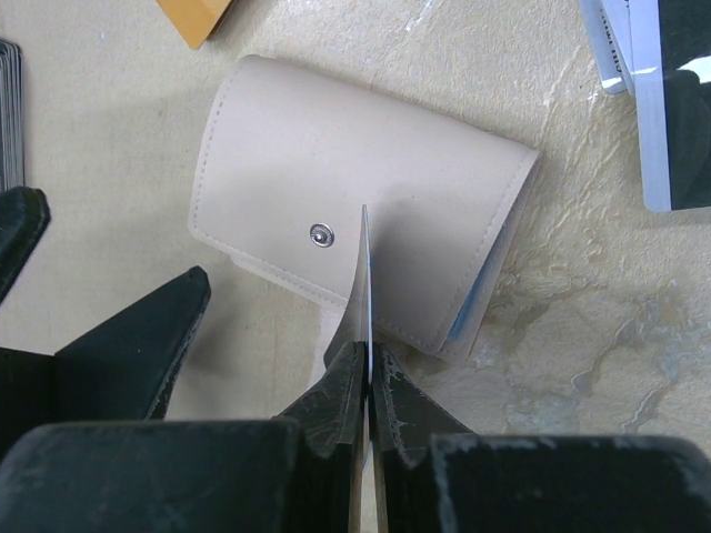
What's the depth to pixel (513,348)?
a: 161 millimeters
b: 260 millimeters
a
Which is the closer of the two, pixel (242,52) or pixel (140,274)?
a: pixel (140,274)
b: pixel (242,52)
b
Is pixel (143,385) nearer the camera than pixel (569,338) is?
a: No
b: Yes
a
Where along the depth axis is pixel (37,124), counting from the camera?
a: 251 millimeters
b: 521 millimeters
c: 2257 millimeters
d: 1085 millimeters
a
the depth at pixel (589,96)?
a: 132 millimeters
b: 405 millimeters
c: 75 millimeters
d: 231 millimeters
a
